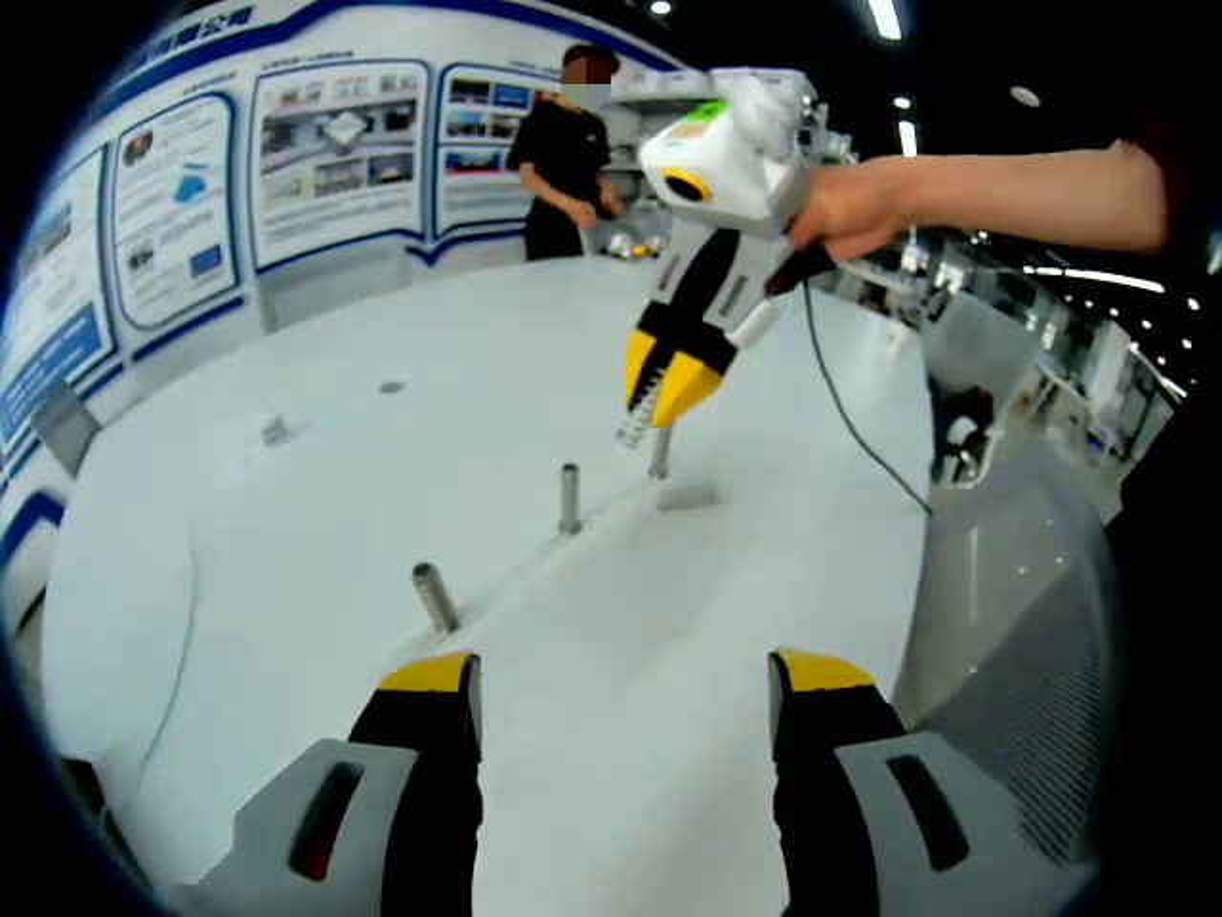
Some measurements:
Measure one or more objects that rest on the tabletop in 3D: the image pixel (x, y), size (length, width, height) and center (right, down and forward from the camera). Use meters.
metal cylinder: [428, 583]; [0.015, 0.011, 0.057]; [-0.100, 0.084, 0.207] m
metal cylinder: [569, 522]; [0.014, 0.012, 0.056]; [-0.029, 0.032, 0.287] m

